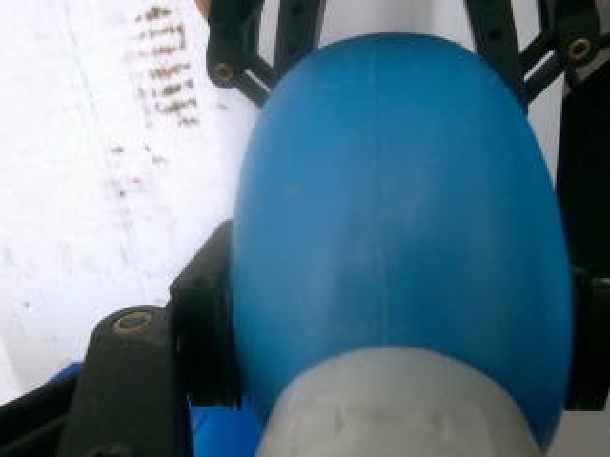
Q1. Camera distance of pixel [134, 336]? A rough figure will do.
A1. I'd say 7 centimeters.

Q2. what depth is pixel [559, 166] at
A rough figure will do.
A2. I'd say 36 centimeters.

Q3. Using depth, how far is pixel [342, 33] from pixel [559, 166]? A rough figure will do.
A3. Around 25 centimeters.

